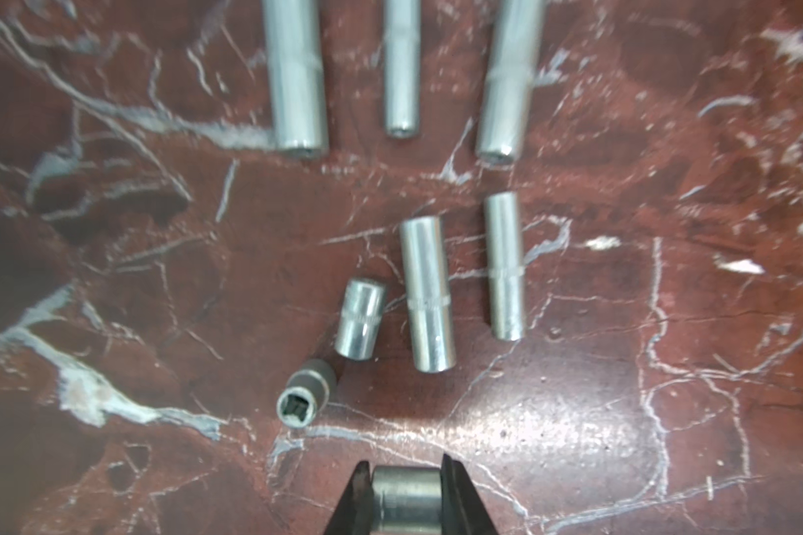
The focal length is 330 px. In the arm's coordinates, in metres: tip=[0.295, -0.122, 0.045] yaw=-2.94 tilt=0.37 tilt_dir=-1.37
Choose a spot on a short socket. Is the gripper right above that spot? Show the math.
Short socket: pixel (406, 501)
Spot straight below the gripper: (407, 473)
Error right in the picture ≈ -0.001 m
Error up in the picture ≈ -0.003 m
Picture right, in the arm's axes = (cos(yaw), sin(yaw)) = (cos(-2.94), sin(-2.94)) = (-0.980, -0.200)
Picture up, in the arm's axes = (-sin(yaw), cos(yaw)) = (0.200, -0.980)
Move = error right × picture right + error up × picture up = -0.001 × (-0.980, -0.200) + (-0.003) × (0.200, -0.980) = (0.000, 0.003) m
Target = tip + move = (0.295, -0.122) + (0.000, 0.003) = (0.295, -0.119) m
Distance to move = √(0.000² + 0.003²) = 0.003 m
Lined up (within 0.02 m)? 0.003 < 0.02, so yes
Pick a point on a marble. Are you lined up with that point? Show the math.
Marble: pixel (653, 401)
Spot straight below the gripper: (407, 473)
Error right in the picture ≈ 0.092 m
Error up in the picture ≈ 0.007 m
Picture right, in the arm's axes = (cos(yaw), sin(yaw)) = (cos(-2.94), sin(-2.94)) = (-0.980, -0.200)
Picture up, in the arm's axes = (-sin(yaw), cos(yaw)) = (0.200, -0.980)
Move = error right × picture right + error up × picture up = 0.092 × (-0.980, -0.200) + 0.007 × (0.200, -0.980) = (-0.089, -0.025) m
Target = tip + move = (0.295, -0.122) + (-0.089, -0.025) = (0.206, -0.147) m
Distance to move = √((-0.089)² + (-0.025)²) = 0.092 m
Lined up (within 0.02 m)? 0.092 ≥ 0.02, so no
